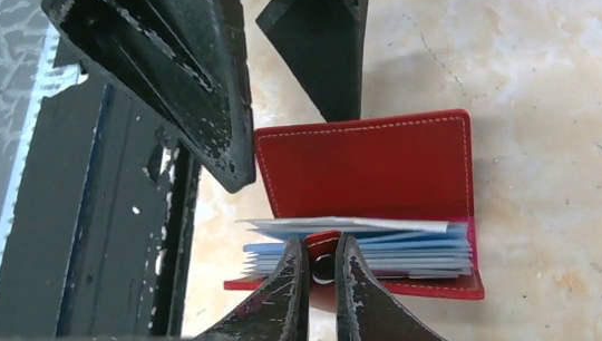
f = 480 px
Work out which of the spot at (293, 94) and the spot at (482, 244) is closer to the camera. The spot at (482, 244)
Distance from the spot at (293, 94) to the spot at (327, 329)? Roughly 20.3cm
What's the depth of the spot at (327, 329) in this frame? Roughly 12.1cm
Who's closer to the camera, the spot at (495, 246) or the spot at (399, 331)? The spot at (399, 331)
Tell me how far into the scene the spot at (485, 60) sits, measured from the camera. Roughly 27.0cm
How far is the spot at (442, 302) from where the picture was taken? Roughly 23.7cm
How far apart, point to point, are the spot at (442, 302) and the spot at (485, 60)? Roughly 13.8cm
